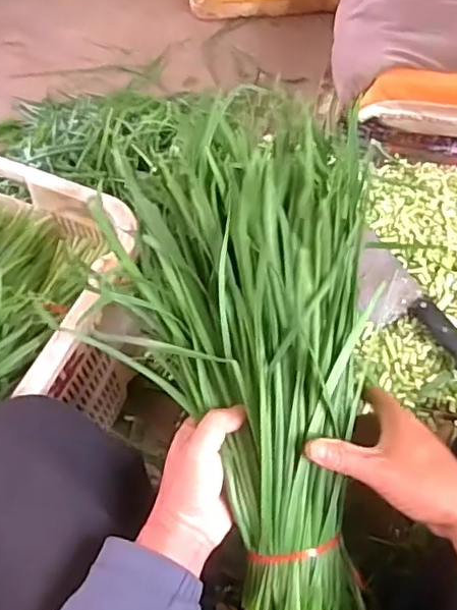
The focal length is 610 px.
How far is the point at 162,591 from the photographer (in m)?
0.466

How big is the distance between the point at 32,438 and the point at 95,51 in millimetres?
1228

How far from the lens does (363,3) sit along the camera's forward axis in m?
1.152

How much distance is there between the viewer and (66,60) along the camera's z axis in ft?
5.036

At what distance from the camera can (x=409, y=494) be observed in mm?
449

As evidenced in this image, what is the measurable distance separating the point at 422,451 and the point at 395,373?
0.268 metres

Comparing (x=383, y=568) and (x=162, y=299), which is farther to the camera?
(x=383, y=568)

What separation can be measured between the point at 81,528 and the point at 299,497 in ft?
0.622

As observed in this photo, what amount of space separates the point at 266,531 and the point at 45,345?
0.320m

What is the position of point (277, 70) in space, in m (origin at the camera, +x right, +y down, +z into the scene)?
(0.124, -0.580, 1.478)

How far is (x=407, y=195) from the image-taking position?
2.824 ft

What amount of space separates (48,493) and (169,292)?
0.666 feet

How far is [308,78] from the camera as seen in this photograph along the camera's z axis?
1.431 m

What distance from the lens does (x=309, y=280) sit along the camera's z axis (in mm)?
503

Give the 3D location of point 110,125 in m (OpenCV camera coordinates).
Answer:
(-0.223, -0.346, 1.183)

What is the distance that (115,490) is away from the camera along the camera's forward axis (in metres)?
0.561

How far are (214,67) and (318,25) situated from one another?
322mm

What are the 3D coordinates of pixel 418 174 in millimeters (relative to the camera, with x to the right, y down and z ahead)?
(298, -203, 914)

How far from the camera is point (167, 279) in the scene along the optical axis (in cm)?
55.3
